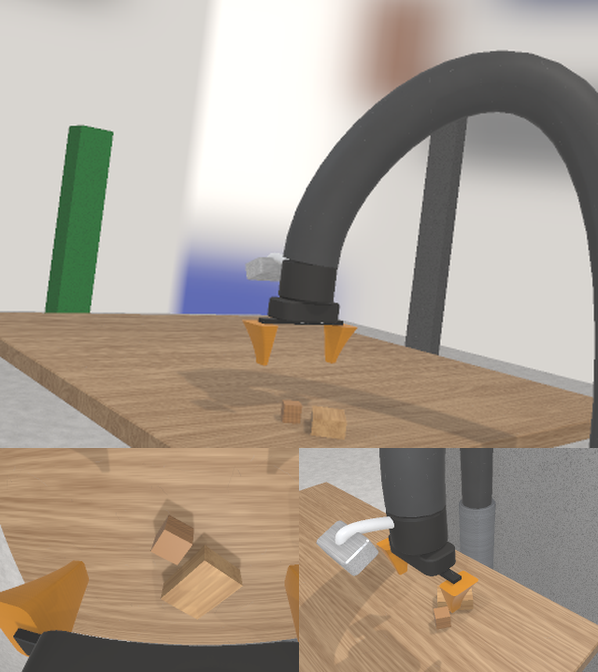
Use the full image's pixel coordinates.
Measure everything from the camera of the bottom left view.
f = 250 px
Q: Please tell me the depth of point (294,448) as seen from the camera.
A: Roughly 13.4 cm.
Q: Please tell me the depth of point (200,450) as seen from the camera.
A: Roughly 15.1 cm.
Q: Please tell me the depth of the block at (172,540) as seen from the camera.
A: Roughly 17.2 cm.
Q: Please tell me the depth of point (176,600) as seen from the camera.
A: Roughly 21.0 cm.
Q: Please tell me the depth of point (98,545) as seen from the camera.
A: Roughly 21.7 cm.
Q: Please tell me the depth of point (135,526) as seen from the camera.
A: Roughly 19.8 cm.
